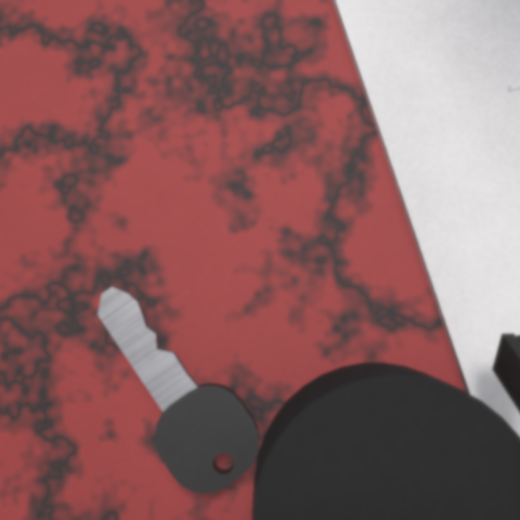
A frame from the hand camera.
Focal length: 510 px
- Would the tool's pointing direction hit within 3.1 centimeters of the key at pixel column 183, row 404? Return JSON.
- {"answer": true}
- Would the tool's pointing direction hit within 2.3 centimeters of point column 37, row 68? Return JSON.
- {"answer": false}
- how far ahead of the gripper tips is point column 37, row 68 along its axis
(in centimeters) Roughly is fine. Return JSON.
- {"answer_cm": 4}
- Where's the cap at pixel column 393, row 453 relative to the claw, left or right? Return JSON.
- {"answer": "right"}
